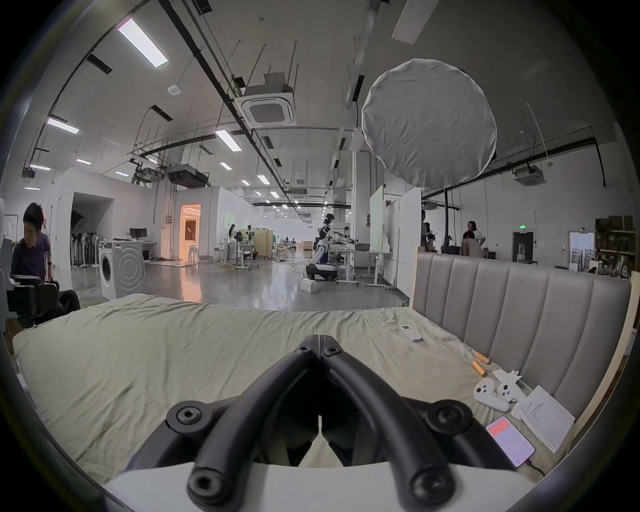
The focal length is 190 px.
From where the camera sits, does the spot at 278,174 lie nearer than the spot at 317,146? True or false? false
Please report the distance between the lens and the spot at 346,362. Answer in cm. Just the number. 7.5
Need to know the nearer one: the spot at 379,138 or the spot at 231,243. spot at 379,138
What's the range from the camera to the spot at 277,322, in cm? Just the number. 87.0
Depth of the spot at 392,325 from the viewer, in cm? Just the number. 84.5
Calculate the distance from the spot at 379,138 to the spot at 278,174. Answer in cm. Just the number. 753.3
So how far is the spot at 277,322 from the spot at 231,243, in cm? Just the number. 621.7
